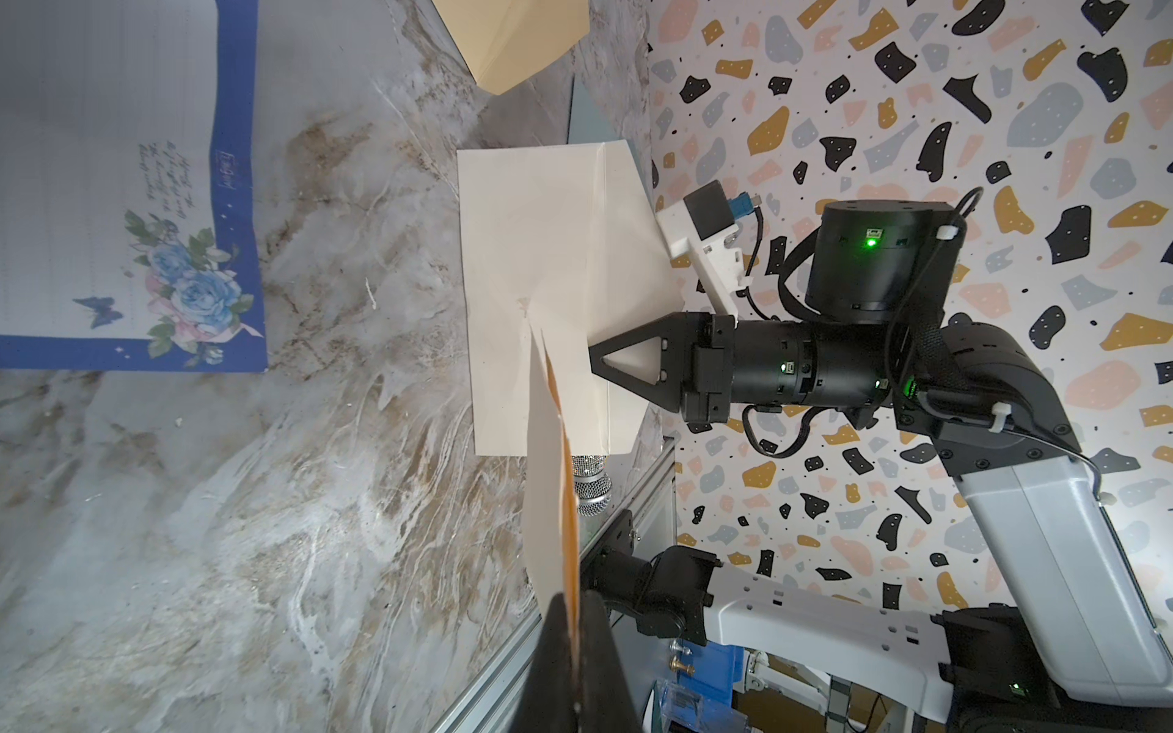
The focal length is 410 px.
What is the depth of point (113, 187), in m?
0.16
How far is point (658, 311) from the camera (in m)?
0.29
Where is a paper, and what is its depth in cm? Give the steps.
Location: (568, 268)
Opposite edges: (467, 306), (679, 294)
Size in pixels = sqrt((679 - 467)**2 + (306 - 294)**2) = 212 px
Actual size ~ 16.0 cm
Distance = focal length * actual size / size in pixels = 410 * 16.0 / 212 = 30.9 cm
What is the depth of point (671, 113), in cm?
62.2
